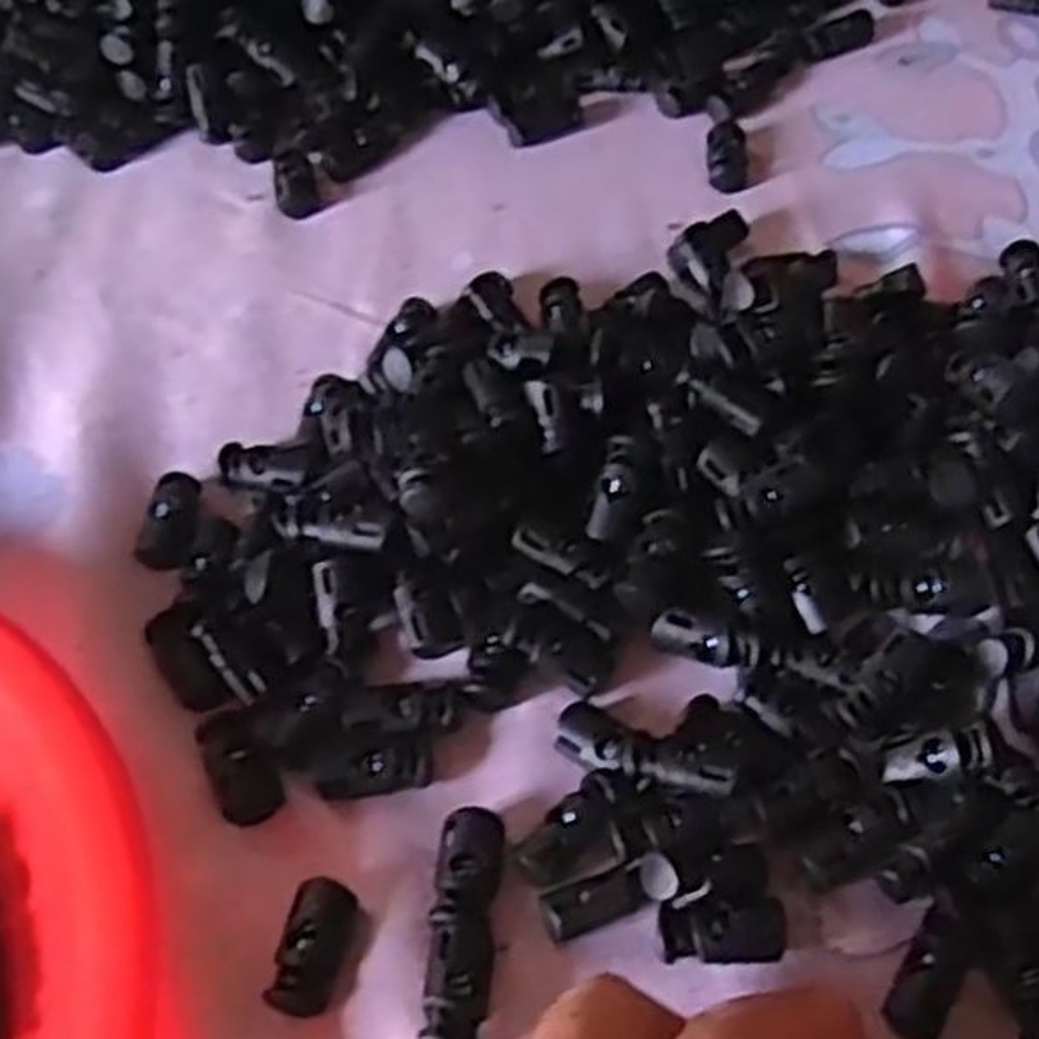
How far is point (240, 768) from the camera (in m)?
0.290
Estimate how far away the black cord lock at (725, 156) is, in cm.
42.8
